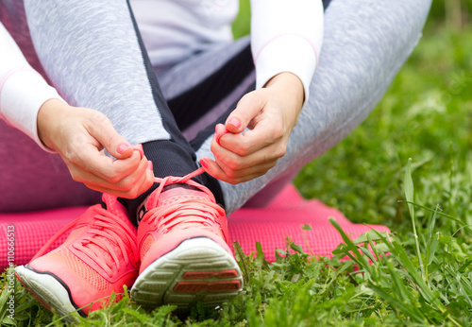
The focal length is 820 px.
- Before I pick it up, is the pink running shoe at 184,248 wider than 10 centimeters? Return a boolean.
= False
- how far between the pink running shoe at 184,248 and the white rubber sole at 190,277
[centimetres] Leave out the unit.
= 2.9
